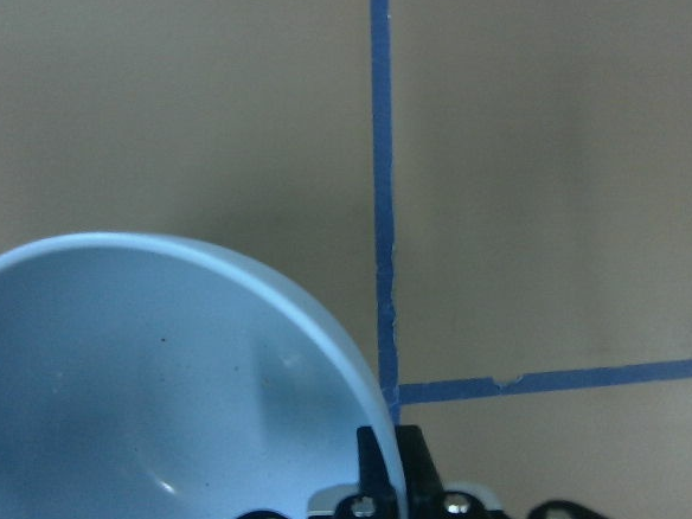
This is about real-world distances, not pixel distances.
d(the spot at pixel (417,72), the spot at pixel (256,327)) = 154 mm
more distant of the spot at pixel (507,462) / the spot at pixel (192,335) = the spot at pixel (507,462)
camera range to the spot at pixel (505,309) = 284 mm
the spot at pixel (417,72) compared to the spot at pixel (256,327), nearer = the spot at pixel (256,327)
